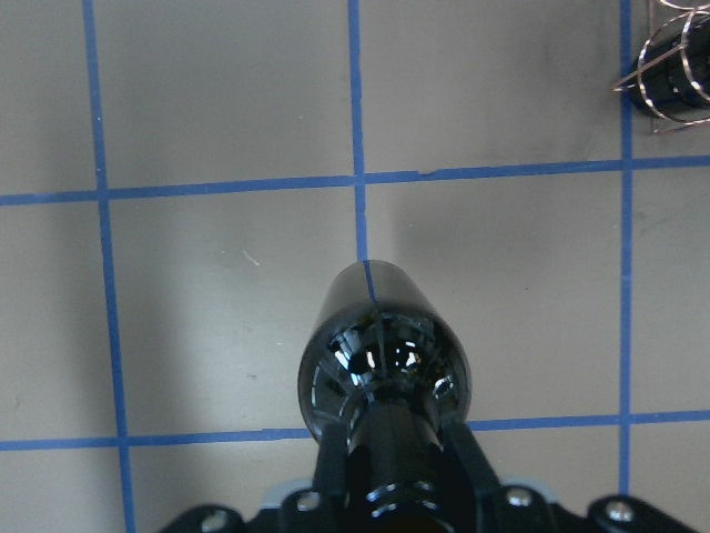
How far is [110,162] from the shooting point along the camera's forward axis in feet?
1.567

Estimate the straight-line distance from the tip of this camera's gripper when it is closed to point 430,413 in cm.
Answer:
2.3

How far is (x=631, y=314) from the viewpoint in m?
0.480

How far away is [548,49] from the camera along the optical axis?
0.461 m

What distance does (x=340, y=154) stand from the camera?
0.473 m

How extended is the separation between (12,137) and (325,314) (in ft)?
1.365

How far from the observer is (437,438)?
155mm

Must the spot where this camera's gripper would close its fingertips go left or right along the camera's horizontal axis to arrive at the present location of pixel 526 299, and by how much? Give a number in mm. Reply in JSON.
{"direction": "right", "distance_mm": 144}

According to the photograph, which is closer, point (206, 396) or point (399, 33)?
point (399, 33)

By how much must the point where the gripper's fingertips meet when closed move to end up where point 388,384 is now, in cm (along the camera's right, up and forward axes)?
(-0.1, 1.6, 2.6)

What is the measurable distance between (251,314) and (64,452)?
23.3 centimetres

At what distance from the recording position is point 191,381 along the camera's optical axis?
0.494 m

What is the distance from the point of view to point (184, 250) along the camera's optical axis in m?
0.483

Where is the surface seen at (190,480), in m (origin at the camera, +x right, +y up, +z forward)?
(-0.168, -0.213, 0.503)

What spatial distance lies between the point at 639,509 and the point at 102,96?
0.515 meters

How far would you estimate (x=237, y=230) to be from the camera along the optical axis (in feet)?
1.576

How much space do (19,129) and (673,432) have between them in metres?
0.683

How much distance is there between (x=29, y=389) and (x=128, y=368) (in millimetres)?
102

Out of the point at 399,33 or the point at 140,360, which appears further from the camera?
the point at 140,360

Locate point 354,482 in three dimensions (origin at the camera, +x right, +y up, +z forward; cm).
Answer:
(-0.2, -5.3, 12.3)

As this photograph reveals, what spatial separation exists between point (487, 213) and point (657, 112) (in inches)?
6.24

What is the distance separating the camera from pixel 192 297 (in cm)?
48.7

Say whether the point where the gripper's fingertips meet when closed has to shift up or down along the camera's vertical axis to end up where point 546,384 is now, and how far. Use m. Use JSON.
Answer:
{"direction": "down", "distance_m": 0.056}

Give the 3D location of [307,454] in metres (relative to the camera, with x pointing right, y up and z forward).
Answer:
(-0.052, -0.186, 0.498)
